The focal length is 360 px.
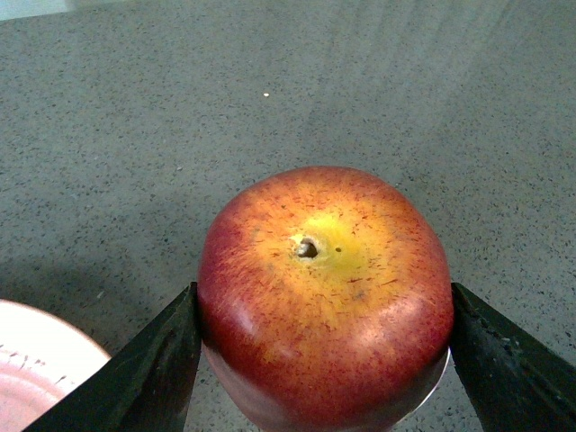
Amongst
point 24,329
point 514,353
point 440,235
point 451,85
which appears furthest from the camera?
point 451,85

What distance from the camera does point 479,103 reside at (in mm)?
363

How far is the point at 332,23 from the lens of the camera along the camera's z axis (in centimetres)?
40.2

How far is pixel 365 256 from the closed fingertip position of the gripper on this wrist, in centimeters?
2.5

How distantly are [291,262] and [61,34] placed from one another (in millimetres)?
366

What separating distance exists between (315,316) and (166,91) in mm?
285

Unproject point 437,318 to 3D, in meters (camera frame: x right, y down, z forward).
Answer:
(0.034, 0.022, 0.082)

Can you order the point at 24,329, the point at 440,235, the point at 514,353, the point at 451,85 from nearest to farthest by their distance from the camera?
the point at 514,353, the point at 24,329, the point at 440,235, the point at 451,85

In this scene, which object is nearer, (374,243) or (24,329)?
(374,243)

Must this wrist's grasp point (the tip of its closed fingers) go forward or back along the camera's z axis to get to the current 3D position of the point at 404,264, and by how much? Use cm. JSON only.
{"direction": "back", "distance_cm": 1.9}

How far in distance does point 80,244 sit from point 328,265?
0.640ft

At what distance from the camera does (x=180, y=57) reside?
13.07 inches

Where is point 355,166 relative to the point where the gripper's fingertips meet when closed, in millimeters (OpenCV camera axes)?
(46, -65, 188)

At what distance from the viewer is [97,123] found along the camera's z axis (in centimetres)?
27.5

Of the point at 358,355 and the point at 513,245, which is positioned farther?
the point at 513,245

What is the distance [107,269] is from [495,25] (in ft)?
1.737

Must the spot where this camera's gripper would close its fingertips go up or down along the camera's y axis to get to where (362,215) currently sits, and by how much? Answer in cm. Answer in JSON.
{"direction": "up", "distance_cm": 2.3}

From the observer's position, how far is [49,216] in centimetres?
22.7

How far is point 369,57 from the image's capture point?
37.6 centimetres

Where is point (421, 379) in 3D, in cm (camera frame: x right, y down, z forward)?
(3.0, 3.5, 8.0)

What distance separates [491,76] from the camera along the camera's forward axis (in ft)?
1.288

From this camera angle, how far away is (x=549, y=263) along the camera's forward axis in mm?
269

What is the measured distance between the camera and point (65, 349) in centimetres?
16.9

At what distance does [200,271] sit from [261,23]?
36.5 cm

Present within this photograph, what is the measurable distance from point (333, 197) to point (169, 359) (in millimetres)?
54

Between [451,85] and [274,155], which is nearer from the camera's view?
[274,155]

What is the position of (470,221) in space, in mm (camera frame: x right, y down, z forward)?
(142, 0, 278)
